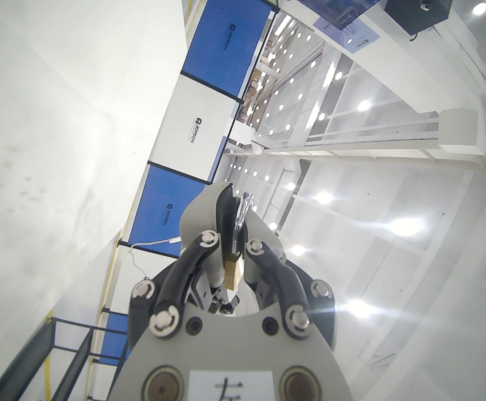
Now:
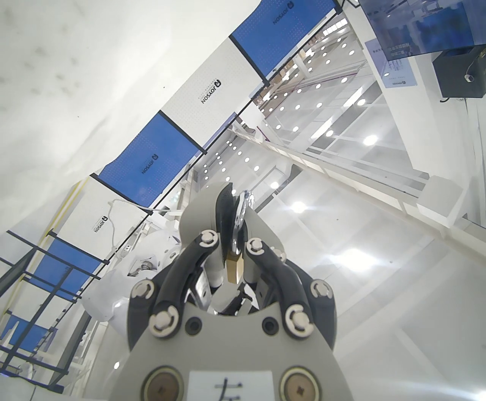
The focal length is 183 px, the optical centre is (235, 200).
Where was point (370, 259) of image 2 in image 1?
[420, 220]
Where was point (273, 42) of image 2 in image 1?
[231, 65]
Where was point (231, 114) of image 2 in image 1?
[222, 139]
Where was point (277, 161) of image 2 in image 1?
[284, 163]
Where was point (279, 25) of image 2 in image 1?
[230, 48]
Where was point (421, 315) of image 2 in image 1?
out of view
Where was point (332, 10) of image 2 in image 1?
[271, 12]
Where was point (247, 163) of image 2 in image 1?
[257, 177]
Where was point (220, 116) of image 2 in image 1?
[212, 146]
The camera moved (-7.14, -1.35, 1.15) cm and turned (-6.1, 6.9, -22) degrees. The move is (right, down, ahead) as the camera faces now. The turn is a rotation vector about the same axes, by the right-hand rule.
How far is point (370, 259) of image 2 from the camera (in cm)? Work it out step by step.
Same point in image 1: (420, 220)
Lens distortion: too large to triangulate
Estimated depth ≈ 592.1 cm
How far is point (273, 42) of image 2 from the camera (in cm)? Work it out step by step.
Same point in image 1: (231, 65)
Lens distortion: too large to triangulate
Estimated depth ≈ 239.7 cm
